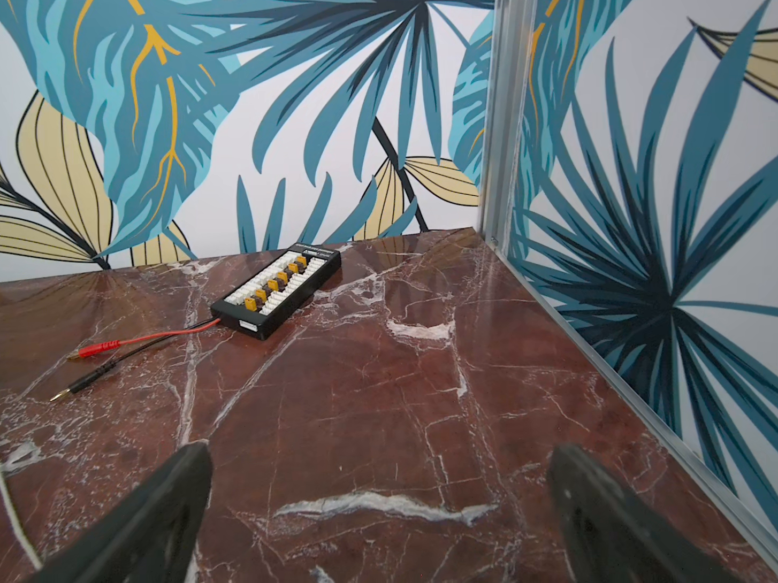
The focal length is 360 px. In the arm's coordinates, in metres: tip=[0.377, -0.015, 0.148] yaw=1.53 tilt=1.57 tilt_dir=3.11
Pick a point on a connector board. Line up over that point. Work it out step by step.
Connector board: pixel (277, 291)
Spot straight below the gripper: below the image
Gap right in the image ≈ -0.116 m
Gap up in the image ≈ 0.262 m
Image right, in the arm's axes = (cos(yaw), sin(yaw)) = (cos(1.53), sin(1.53)) = (0.041, 0.999)
Image up, in the arm's axes = (-sin(yaw), cos(yaw)) = (-0.999, 0.041)
Move = gap right × image right + gap up × image up = -0.116 × (0.041, 0.999) + 0.262 × (-0.999, 0.041) = (-0.266, -0.105) m
Goal = tip + move = (0.377, -0.015) + (-0.266, -0.105) = (0.111, -0.120) m
Distance to move = √((-0.266)² + (-0.105)²) = 0.286 m
Lined up already (within 0.02 m)? 0.286 ≥ 0.02, so no
